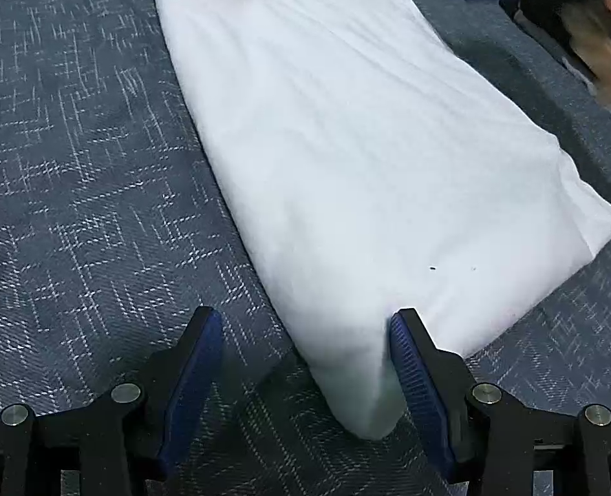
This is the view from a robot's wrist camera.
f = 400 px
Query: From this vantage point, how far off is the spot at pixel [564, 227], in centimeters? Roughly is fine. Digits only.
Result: 19
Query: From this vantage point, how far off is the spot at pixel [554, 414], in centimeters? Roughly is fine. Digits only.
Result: 7
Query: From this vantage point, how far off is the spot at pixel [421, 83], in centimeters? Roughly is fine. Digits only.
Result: 22
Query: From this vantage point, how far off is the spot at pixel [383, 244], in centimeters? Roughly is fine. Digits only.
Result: 14
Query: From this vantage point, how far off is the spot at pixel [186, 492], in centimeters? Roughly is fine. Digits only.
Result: 10
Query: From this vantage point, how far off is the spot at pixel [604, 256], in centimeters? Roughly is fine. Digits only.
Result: 24
